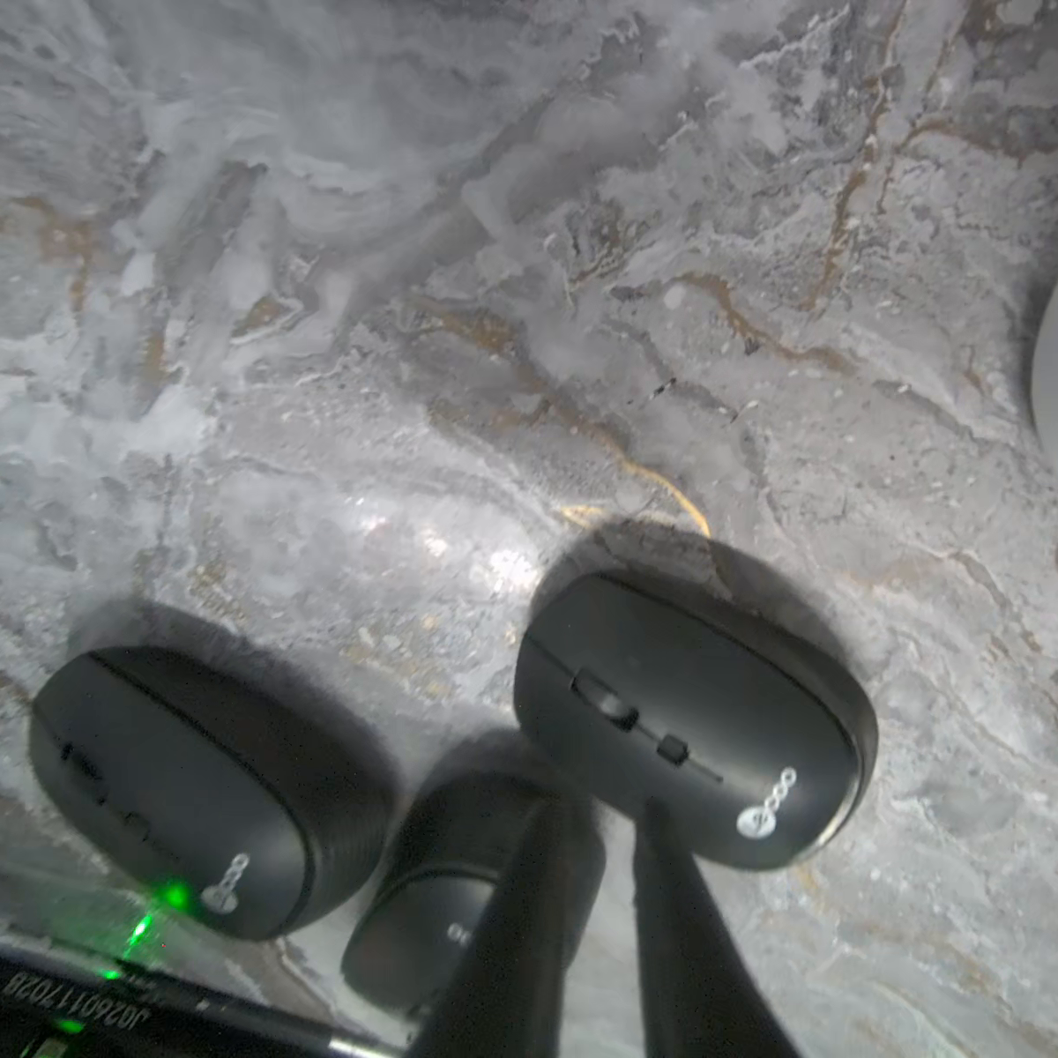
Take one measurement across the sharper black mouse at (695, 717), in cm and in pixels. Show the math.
Real span ≈ 8.8 cm
Opposite edges: (528, 627), (856, 804)
Apparent span = sqrt((856 - 528)^2 + (804 - 627)^2) = 373 px
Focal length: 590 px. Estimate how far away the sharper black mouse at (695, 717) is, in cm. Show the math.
Distance = focal length * real span / apparent span = 590 * 8.8 / 373 = 13.9 cm
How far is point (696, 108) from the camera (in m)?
0.125
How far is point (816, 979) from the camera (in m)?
0.203
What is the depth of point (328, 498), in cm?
15.3
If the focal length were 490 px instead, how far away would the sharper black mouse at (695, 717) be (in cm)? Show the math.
Distance = focal length * real span / apparent span = 490 * 8.8 / 373 = 11.6 cm
